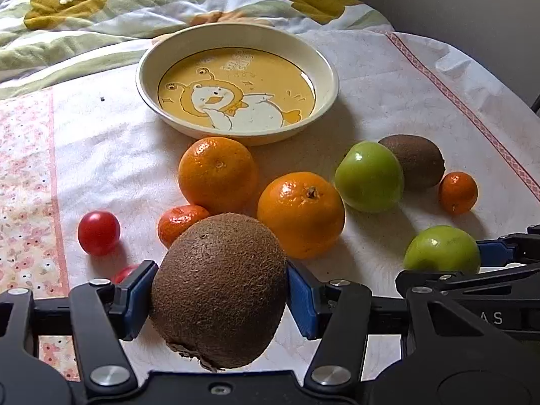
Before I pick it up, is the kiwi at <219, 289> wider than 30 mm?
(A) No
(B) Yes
(B)
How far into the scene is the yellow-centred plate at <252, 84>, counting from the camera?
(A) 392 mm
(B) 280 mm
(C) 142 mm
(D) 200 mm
(A)
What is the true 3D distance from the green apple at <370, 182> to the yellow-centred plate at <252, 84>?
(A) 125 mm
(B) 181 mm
(B)
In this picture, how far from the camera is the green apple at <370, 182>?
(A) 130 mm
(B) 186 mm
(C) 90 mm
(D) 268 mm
(D)
